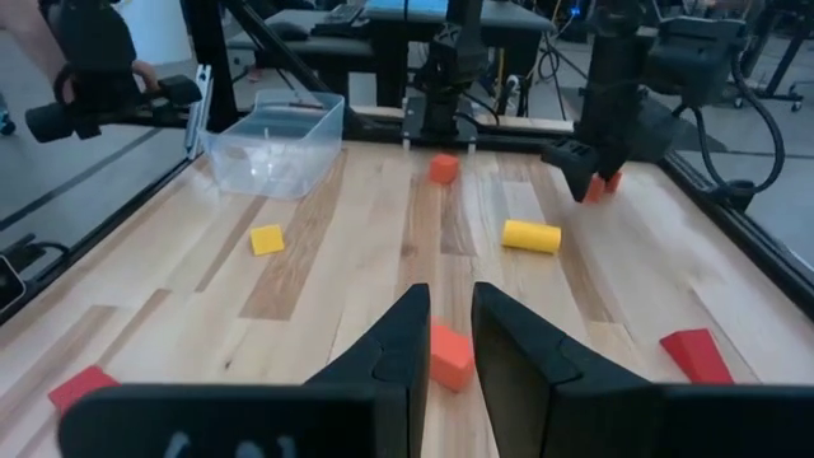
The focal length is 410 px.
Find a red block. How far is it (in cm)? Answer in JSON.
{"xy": [688, 344], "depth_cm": 33.7}
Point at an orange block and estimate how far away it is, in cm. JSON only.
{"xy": [450, 347], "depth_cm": 31.0}
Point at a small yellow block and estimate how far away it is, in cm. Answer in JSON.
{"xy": [267, 235], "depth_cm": 44.3}
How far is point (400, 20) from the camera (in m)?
1.009
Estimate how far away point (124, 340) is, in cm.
33.4
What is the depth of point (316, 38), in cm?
113.3
